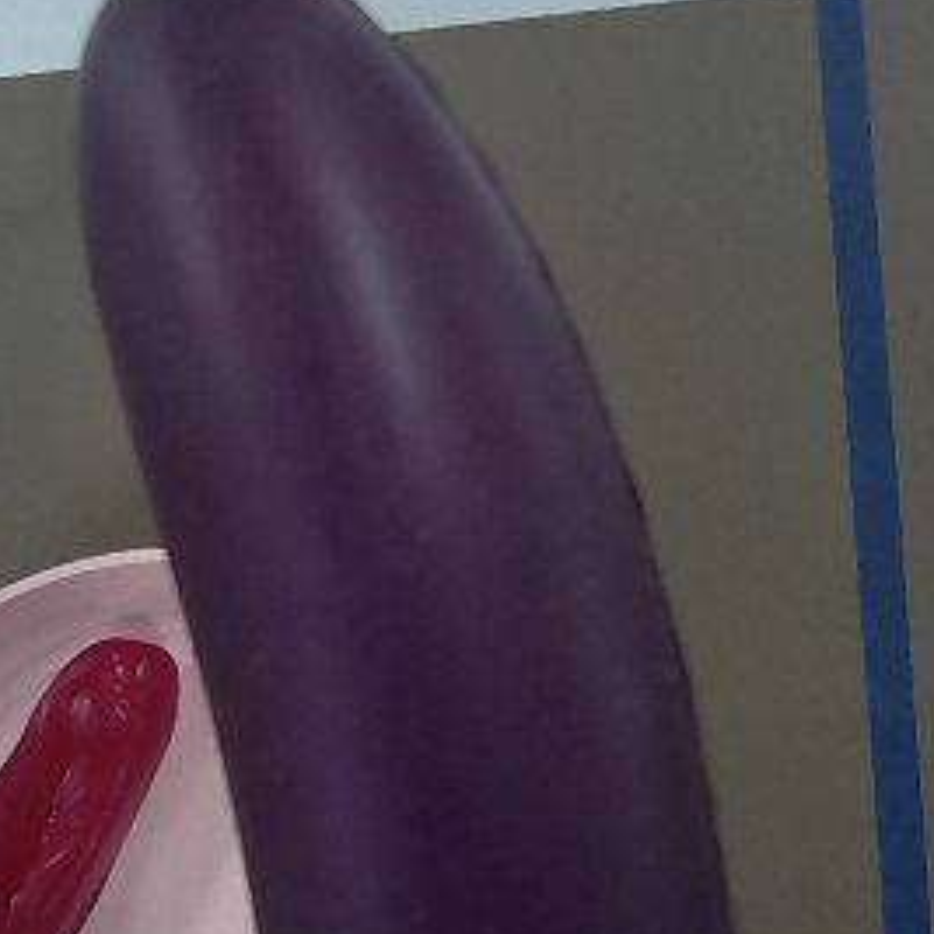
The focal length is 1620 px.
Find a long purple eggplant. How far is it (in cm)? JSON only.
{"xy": [397, 505], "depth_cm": 9.6}
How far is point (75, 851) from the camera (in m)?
0.367
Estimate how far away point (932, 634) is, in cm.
36.3
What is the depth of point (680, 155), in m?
0.378
